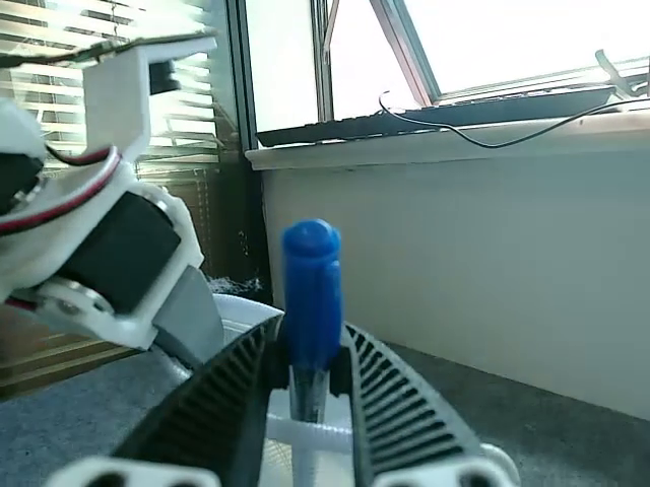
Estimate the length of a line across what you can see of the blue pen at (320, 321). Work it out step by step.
Actual size ≈ 1.5 cm
Opposite edges: (283, 321), (341, 321)
Size in the image = 341 − 283 = 58 px
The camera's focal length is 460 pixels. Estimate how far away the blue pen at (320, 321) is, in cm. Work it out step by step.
Distance from the camera = focal length × actual size / size in the image = 460 × 1.5 / 58 = 11.9 cm
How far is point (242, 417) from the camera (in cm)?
8.9
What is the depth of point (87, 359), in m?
0.634
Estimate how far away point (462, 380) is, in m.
0.513
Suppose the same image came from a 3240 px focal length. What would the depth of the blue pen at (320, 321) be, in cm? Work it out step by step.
Distance from the camera = focal length × actual size / size in the image = 3240 × 1.5 / 58 = 83.8 cm
